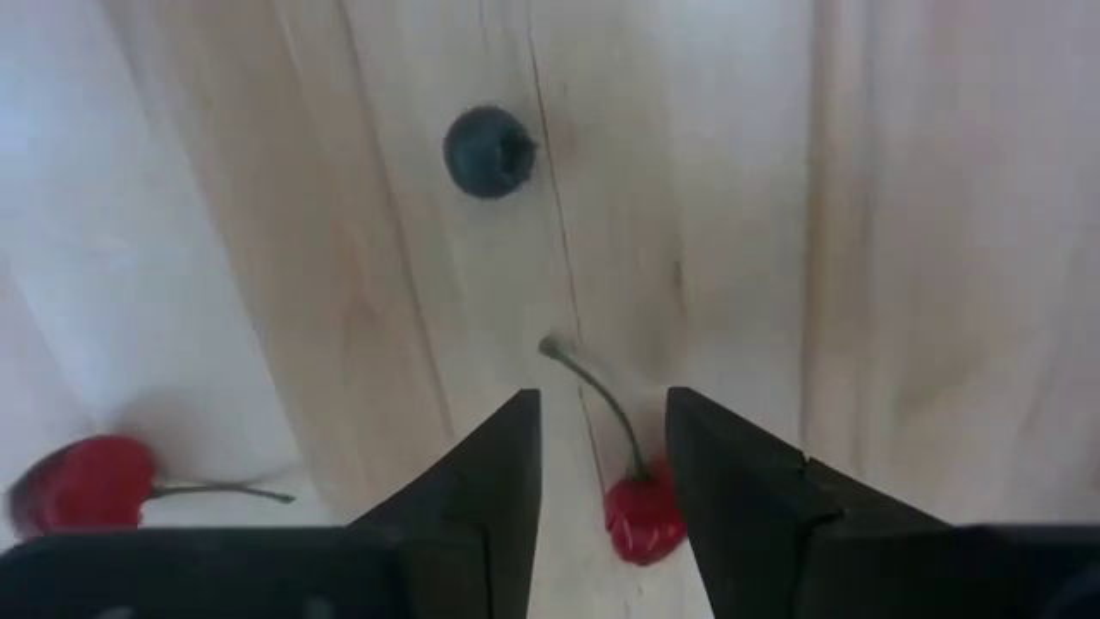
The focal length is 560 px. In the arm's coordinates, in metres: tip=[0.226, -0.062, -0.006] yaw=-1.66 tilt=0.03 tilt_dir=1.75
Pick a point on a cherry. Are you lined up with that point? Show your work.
Cherry: at (641, 513)
Where the gripper would land: (603, 381)
Offset right in the picture: about 0.008 m
Offset up in the picture: about -0.025 m
Picture right, in the arm's axes = (cos(yaw), sin(yaw)) = (cos(-1.66), sin(-1.66)) = (-0.089, -0.996)
Picture up, in the arm's axes = (-sin(yaw), cos(yaw)) = (0.996, -0.089)
Move = offset right * picture right + offset up * picture up = 0.008 * (-0.089, -0.996) + (-0.025) * (0.996, -0.089) = (-0.026, -0.006) m
New position = tip + move = (0.226, -0.062) + (-0.026, -0.006) = (0.200, -0.068) m
Distance to move = sqrt((-0.026)^2 + (-0.006)^2) = 0.027 m
Lined up (within 0.02 m)? 0.027 >= 0.02, so no
